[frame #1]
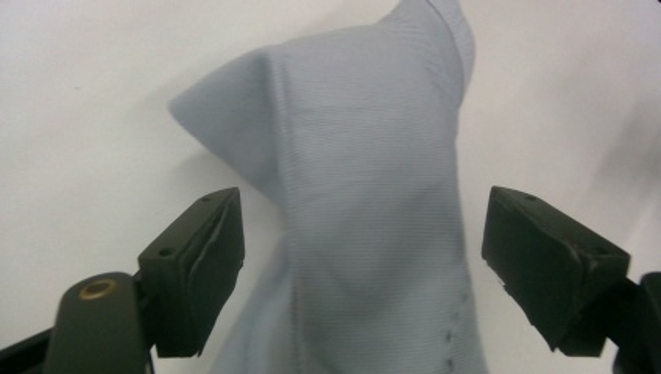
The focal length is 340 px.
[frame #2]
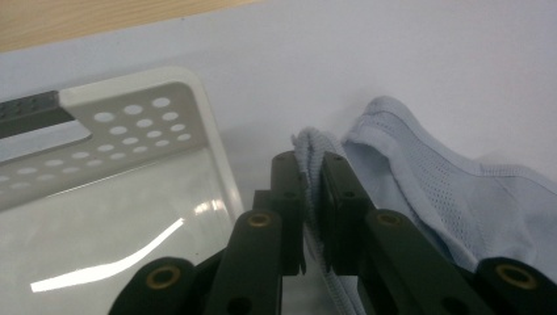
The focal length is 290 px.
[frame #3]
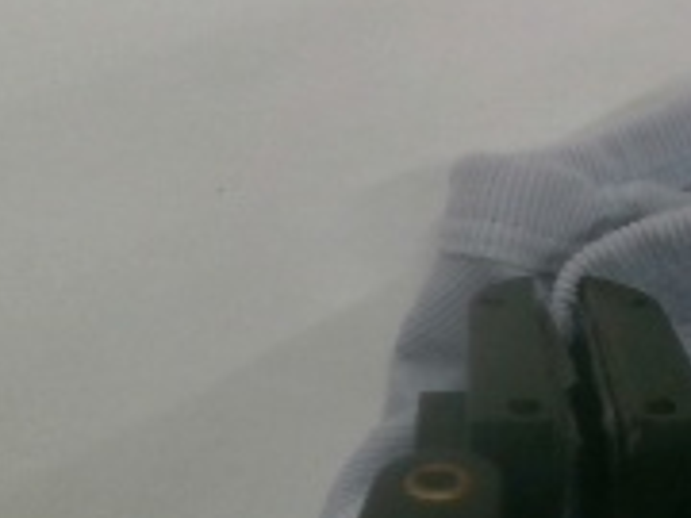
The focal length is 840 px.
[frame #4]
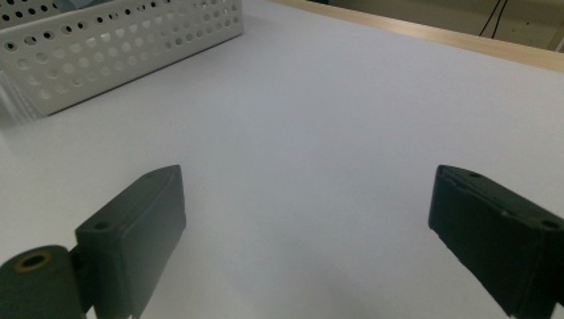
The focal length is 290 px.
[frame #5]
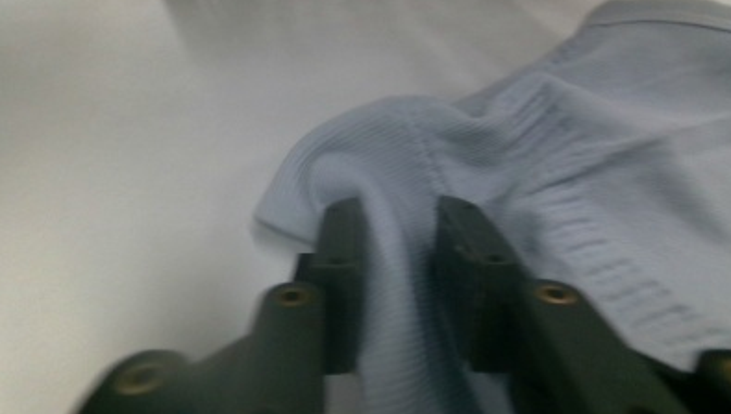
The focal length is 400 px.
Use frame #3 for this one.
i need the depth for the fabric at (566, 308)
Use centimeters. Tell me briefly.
Around 10.3 cm.
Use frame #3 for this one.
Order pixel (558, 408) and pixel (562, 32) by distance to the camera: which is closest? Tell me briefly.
The closer one is pixel (558, 408).
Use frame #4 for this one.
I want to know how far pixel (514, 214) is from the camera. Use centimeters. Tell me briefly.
I'd estimate 6.6 cm.
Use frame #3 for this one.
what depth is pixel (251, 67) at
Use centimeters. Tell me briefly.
Estimated at 14.4 cm.
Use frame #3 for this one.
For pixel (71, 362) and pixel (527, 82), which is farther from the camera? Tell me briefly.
The farther one is pixel (527, 82).
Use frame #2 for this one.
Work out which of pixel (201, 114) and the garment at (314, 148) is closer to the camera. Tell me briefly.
It looks like the garment at (314, 148) is nearer.
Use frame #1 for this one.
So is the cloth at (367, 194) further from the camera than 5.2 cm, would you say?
yes
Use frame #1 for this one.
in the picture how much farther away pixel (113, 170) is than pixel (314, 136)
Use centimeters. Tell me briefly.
Estimated 6.9 cm.
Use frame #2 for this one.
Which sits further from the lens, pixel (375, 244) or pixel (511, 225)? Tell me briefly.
Pixel (511, 225) lies farther out.
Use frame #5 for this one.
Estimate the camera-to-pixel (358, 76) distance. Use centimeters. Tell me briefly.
I'd estimate 15.3 cm.
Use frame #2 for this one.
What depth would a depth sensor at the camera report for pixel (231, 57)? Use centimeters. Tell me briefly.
Somewhere near 24.3 cm.
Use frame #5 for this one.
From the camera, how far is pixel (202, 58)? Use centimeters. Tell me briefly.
Estimated at 15.7 cm.
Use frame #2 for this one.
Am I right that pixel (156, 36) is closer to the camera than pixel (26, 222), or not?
no
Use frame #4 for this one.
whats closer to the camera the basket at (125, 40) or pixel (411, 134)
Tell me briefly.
The nearer one is pixel (411, 134).
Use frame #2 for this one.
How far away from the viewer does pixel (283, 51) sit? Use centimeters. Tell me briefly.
It's roughly 24.9 cm from the lens.
